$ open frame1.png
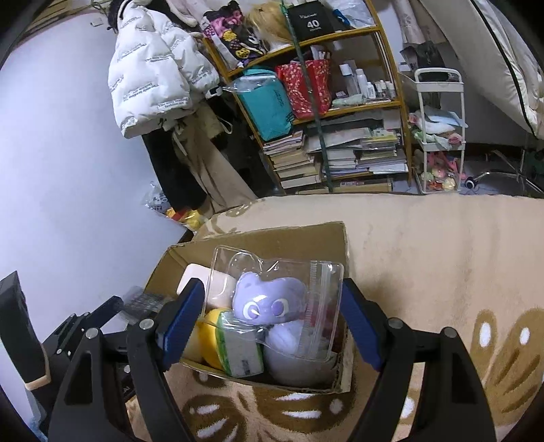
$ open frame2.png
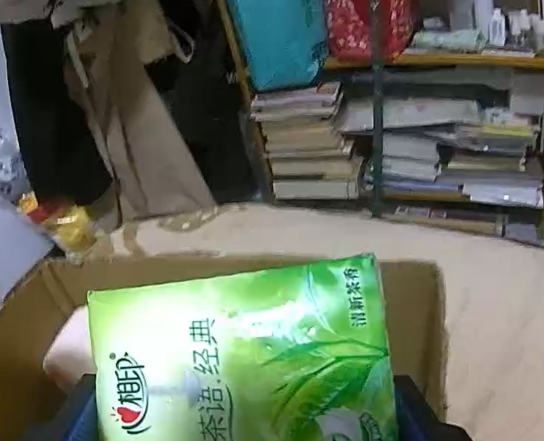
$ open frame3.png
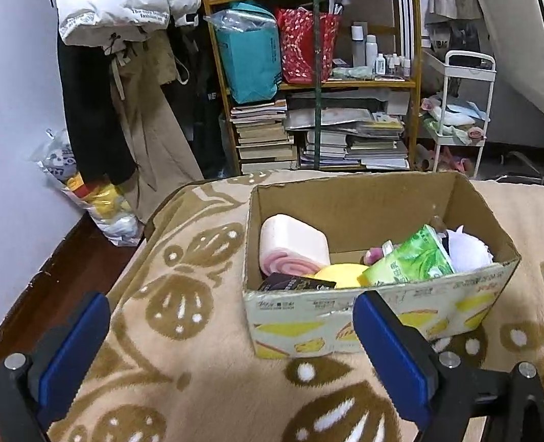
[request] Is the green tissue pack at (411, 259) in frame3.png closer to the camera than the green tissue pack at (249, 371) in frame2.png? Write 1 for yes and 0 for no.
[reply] 0
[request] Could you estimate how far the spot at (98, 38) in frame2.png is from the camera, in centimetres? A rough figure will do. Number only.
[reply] 86
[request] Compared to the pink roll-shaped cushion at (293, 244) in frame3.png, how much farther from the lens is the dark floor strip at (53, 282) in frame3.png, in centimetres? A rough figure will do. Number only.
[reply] 62
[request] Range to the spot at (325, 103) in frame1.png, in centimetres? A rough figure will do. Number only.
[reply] 73
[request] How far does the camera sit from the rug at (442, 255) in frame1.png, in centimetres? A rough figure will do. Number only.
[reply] 21
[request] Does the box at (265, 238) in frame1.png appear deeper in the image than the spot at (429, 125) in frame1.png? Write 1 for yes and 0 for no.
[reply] 0
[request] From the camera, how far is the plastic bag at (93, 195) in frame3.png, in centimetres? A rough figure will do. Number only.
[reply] 94
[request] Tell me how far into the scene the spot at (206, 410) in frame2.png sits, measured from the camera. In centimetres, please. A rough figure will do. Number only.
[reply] 9
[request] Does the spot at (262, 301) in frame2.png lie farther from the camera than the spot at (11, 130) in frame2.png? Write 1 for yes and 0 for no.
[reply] 0
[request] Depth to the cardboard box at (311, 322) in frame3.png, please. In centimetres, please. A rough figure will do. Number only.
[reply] 24
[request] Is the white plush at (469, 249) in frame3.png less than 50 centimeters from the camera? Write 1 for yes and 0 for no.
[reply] 1
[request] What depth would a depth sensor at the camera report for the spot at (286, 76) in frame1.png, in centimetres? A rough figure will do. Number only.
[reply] 68
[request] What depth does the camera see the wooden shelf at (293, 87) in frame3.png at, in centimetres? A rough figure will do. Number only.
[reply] 97
